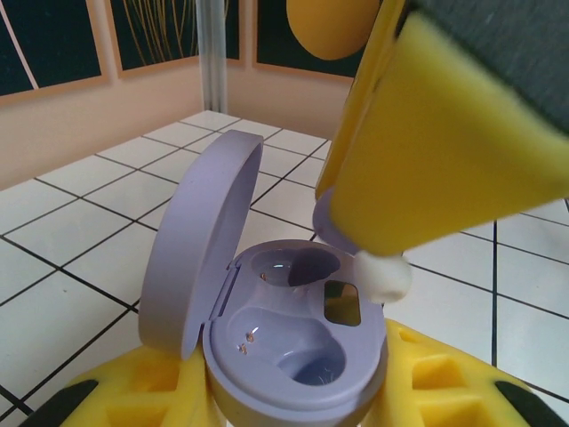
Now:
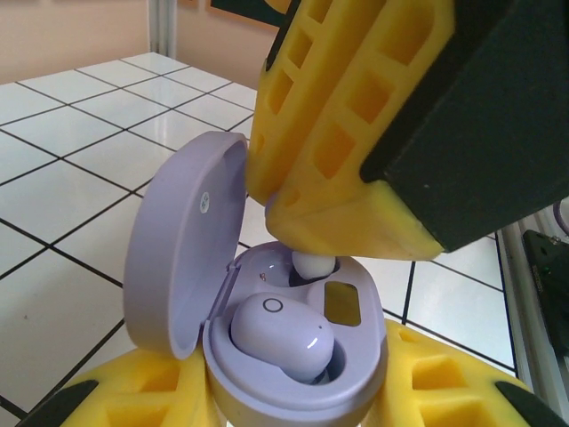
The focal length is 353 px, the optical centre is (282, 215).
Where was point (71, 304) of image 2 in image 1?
hidden
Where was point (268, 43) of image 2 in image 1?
[313, 89]
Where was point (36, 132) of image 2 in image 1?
[112, 197]
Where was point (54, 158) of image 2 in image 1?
[128, 221]
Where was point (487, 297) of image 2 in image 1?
out of view
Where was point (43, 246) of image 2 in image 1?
[123, 307]
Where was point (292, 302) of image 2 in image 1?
moved
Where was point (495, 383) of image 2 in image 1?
on the gripper
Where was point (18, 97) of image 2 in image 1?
[96, 167]
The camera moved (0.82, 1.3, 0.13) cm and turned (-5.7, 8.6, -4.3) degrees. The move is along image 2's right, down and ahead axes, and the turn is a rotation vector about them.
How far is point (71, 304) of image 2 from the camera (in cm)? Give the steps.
Same point in image 1: hidden, so can't triangulate
Depth by eye: about 26.0 cm
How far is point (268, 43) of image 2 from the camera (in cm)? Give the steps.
Same point in image 1: (313, 89)
Lens distortion: small
Without the rotation = (313, 89) rotated by (5.7, -8.6, 4.3) degrees = (271, 49)
Shift in y = 49 - 43 = 6 px, too small to triangulate
Depth by eye: about 69.3 cm
